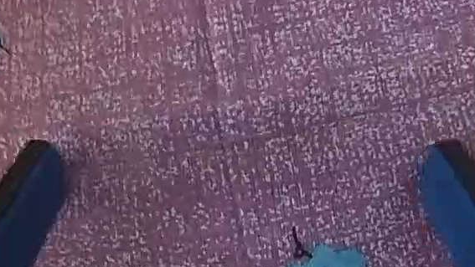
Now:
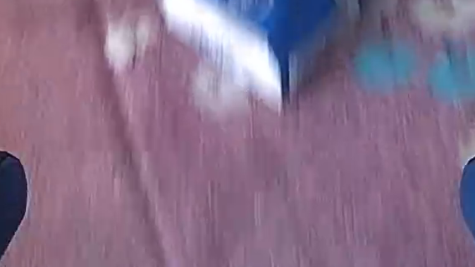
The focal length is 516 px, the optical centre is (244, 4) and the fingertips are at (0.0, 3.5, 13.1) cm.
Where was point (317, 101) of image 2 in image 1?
out of view
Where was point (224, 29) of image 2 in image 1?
out of view
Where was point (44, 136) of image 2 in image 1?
out of view
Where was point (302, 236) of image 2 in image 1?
[357, 3]
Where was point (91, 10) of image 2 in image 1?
out of view
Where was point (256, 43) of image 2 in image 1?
out of view
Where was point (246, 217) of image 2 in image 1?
out of view
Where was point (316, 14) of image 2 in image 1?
out of view
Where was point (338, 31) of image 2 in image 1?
out of view
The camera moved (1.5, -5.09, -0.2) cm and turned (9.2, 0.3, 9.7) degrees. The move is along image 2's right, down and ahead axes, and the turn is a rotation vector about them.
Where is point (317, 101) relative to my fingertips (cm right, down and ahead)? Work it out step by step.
Same point in image 1: out of view, so can't triangulate
Estimated depth ≈ 16.4 cm
Right of the camera = (x − centre x) × depth / focal length = (317 − 244) × 16.4 / 516 = 2.3 cm
Down from the camera = (y − centre y) × depth / focal length = (101 − 4) × 16.4 / 516 = 3.1 cm
From the fingertips = (right, down, depth) − fingertips = (2.3, 3.1, 16.4) − (0.0, 3.5, 13.1) = (2.3, -0.4, 3.3) cm
Between the fingers? no
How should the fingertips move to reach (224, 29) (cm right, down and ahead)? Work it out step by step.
Same point in image 1: out of view, so can't triangulate
Estimated depth ≈ 15.9 cm
Right of the camera = (x − centre x) × depth / focal length = (224 − 244) × 15.9 / 516 = -0.6 cm
Down from the camera = (y − centre y) × depth / focal length = (29 − 4) × 15.9 / 516 = 0.8 cm
From the fingertips = (right, down, depth) − fingertips = (-0.6, 0.8, 15.9) − (0.0, 3.5, 13.1) = (-0.6, -2.7, 2.8) cm
Between the fingers? no
